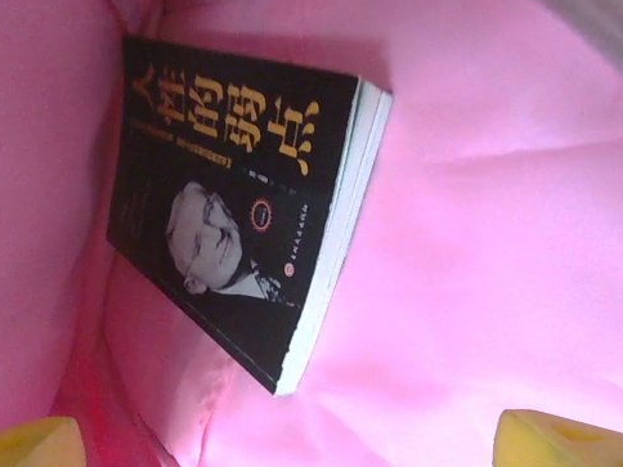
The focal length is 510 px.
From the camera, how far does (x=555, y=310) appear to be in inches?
6.56

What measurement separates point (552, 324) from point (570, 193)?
0.138 feet

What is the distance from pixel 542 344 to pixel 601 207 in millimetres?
47

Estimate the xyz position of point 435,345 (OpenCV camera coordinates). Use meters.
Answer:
(0.046, 0.042, 0.191)

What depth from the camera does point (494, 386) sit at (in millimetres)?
180

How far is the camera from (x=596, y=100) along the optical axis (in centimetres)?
15.6

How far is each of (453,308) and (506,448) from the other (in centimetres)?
9.9

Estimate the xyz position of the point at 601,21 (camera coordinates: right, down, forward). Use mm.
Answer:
(78, -57, 145)

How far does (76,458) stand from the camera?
3.49 inches

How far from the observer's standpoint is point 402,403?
0.20 meters

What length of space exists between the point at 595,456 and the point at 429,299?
120 mm

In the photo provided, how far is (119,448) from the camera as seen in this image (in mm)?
296

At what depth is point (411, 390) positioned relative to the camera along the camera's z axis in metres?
0.20

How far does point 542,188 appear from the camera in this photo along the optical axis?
165 mm

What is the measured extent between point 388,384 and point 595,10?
14.1 centimetres

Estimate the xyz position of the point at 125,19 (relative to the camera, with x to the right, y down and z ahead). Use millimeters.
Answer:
(-115, -132, 310)

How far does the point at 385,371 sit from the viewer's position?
7.98 inches
